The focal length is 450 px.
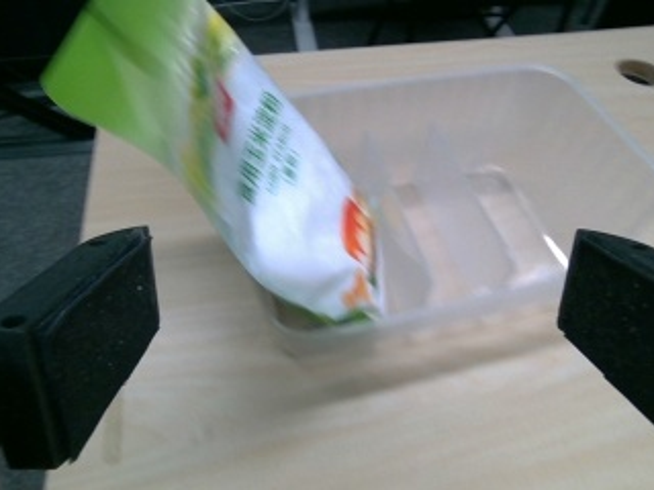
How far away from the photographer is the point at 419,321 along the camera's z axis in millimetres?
256

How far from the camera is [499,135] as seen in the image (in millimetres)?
345

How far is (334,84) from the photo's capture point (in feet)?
1.438

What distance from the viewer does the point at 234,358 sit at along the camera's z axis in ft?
0.892

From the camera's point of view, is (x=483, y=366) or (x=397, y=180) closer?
(x=483, y=366)

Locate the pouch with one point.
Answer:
[252,174]

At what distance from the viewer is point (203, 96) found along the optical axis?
6.85 inches

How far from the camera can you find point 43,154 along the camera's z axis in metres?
1.213

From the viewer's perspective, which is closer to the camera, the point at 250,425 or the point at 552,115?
the point at 250,425

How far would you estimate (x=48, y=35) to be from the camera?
1.228 metres

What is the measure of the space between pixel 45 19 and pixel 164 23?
4.446 feet

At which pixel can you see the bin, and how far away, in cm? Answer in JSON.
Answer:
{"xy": [548, 162], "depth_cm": 32.5}

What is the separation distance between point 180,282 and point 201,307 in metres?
0.025

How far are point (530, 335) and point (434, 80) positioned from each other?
179 millimetres

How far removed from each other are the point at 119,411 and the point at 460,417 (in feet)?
0.641

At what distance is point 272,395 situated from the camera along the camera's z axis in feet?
0.851

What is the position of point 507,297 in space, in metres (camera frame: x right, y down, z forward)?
(0.107, 0.031, 0.262)

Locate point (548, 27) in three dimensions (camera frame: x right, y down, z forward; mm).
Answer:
(823, -808, 1634)

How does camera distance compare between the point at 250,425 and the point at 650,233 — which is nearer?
the point at 250,425
